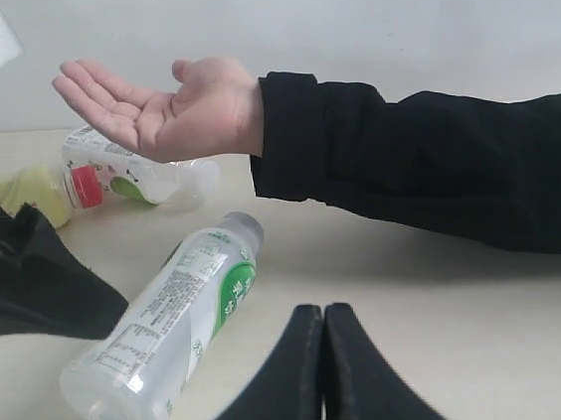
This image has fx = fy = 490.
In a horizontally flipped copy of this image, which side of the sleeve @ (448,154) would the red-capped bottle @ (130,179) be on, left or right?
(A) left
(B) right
B
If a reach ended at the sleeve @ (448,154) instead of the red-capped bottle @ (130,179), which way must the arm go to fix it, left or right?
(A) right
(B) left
B
